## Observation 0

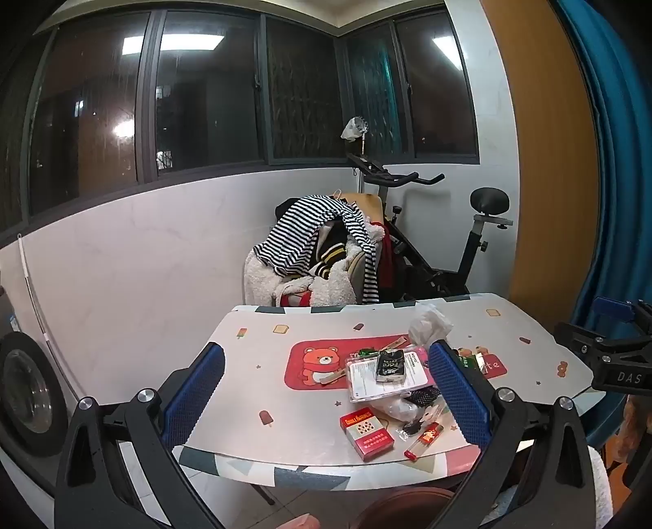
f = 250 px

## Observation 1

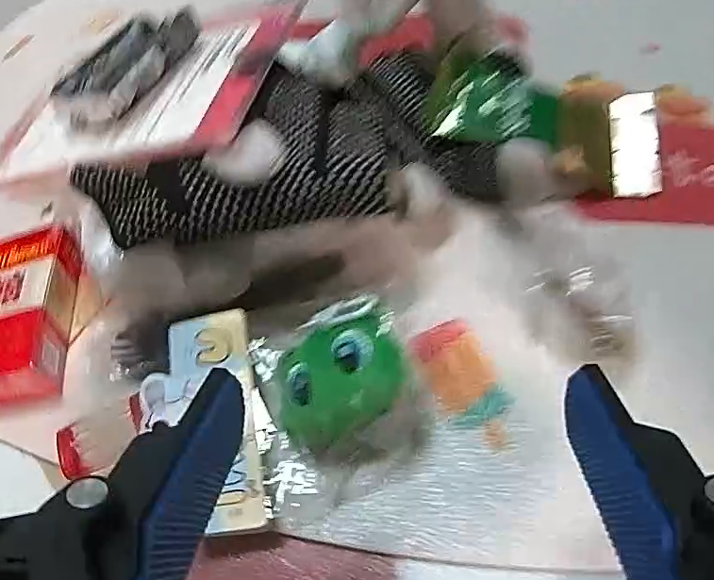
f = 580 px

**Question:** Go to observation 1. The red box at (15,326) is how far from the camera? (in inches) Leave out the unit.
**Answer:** 9

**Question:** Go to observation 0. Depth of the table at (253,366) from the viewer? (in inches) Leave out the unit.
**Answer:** 22

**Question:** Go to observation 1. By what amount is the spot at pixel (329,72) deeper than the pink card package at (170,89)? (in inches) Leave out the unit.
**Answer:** 3

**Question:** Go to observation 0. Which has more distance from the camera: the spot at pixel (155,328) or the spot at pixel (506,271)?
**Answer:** spot at pixel (506,271)

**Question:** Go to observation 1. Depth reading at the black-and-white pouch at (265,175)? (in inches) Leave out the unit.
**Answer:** 8

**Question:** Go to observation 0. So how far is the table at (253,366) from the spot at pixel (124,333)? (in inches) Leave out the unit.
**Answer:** 34

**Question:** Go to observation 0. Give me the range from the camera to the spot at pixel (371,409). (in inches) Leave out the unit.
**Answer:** 16

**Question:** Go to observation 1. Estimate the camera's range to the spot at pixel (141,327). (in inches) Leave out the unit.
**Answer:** 9

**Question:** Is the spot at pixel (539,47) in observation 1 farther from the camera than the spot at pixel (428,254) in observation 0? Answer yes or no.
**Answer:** no

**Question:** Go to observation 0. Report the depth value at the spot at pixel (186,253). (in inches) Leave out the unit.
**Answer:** 42

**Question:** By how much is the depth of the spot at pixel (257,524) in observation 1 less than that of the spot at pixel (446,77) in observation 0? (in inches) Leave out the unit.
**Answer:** 37

